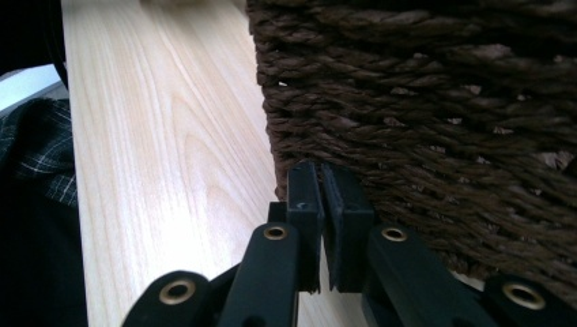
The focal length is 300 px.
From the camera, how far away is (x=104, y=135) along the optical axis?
19.0cm

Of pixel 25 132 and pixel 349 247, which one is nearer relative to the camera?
pixel 349 247

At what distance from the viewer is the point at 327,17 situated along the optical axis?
0.069 meters

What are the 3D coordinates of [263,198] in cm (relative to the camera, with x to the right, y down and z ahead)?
(-1.3, 1.8, 15.2)

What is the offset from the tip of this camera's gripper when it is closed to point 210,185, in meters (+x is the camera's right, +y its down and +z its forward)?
(-0.051, 0.006, 0.048)

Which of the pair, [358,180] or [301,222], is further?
[358,180]

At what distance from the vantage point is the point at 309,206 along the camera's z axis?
0.247 ft

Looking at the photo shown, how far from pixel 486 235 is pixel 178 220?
13.1 centimetres

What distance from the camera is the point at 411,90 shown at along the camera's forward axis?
7.2cm

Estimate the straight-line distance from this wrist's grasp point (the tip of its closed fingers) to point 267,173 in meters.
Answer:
0.052

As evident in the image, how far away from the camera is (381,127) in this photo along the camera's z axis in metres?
0.081

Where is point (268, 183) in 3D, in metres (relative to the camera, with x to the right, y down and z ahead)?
(-0.010, 0.011, 0.157)

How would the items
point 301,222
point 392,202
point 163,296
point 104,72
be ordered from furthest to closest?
point 104,72, point 392,202, point 301,222, point 163,296

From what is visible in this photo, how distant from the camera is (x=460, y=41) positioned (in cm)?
6.2

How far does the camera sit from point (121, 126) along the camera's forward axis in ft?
0.637

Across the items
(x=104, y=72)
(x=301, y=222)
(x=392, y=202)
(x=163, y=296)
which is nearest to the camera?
(x=163, y=296)

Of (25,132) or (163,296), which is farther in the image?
(25,132)

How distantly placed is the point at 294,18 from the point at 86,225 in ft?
0.494

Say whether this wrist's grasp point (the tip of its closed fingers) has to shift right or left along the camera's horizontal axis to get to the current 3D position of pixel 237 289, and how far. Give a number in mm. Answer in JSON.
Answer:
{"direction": "left", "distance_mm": 18}

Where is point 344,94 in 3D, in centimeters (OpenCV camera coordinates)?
(1.5, -1.8, 7.9)

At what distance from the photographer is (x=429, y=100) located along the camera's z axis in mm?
72

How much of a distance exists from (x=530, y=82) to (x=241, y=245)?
0.394ft

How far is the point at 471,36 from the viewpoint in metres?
0.061

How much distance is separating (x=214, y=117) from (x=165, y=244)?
0.273 ft

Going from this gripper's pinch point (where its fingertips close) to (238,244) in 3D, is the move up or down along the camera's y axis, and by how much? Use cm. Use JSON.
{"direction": "down", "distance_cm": 3.2}

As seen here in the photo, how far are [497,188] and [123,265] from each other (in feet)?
0.503

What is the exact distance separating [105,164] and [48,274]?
0.111 m
